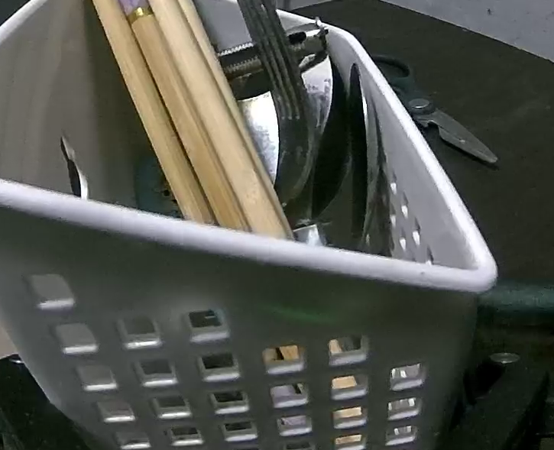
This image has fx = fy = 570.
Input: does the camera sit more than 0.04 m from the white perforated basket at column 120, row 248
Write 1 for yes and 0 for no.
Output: 1
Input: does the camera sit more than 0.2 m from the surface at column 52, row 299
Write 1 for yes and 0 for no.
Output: 0
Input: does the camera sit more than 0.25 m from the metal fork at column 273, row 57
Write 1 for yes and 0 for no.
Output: 0
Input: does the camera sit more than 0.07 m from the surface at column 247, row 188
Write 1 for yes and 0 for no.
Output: 1
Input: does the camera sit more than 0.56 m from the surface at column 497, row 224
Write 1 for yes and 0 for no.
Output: 0
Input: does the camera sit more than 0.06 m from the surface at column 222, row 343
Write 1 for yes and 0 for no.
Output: 1
